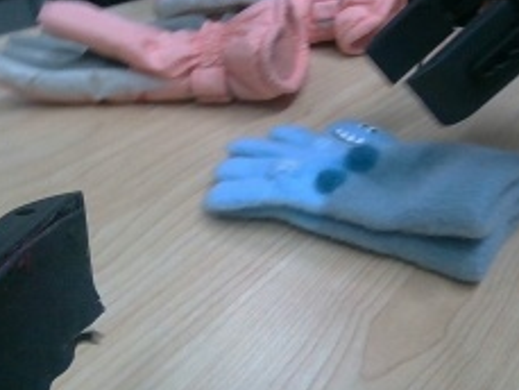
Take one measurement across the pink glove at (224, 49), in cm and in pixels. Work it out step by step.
Real size ≈ 14.5 cm
Endpoints: (94, 51), (307, 49)
Size in the image = √((307 - 94)² + (51 - 49)²) = 213 px
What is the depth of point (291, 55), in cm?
33.8
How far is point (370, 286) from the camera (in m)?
0.185
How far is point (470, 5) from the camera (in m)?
0.218
